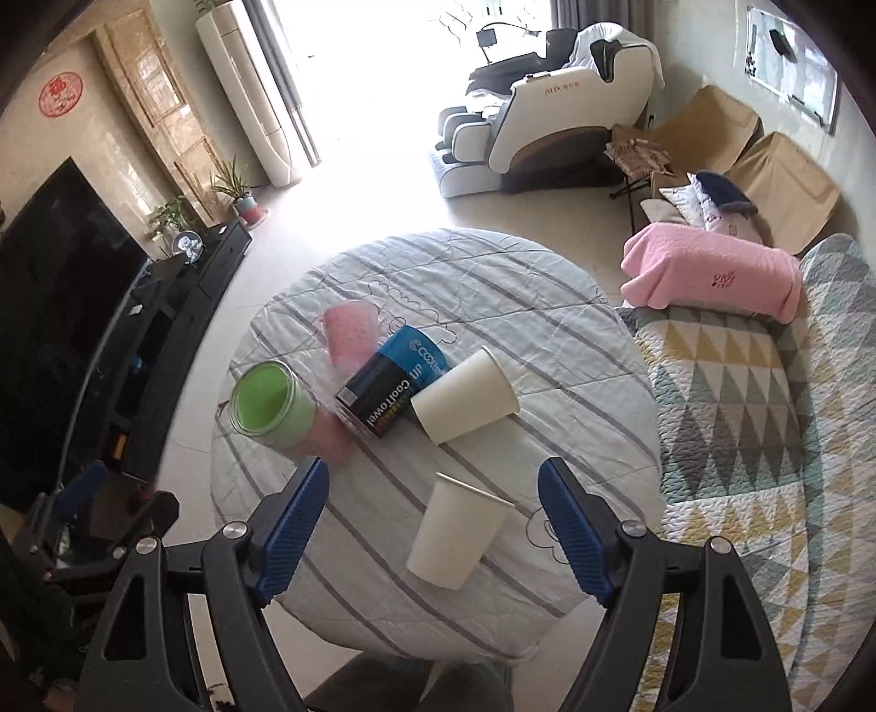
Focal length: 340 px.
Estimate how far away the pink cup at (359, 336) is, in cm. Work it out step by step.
Real span ≈ 6.2 cm
Opposite edges: (326, 344), (380, 332)
Apparent span = √((380 − 326)² + (344 − 332)²) = 55 px
Depth = focal length × real span ÷ apparent span = 340 × 6.2 ÷ 55 = 38.3 cm
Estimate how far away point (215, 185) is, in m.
1.709
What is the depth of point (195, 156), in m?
1.442
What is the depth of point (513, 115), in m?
1.171
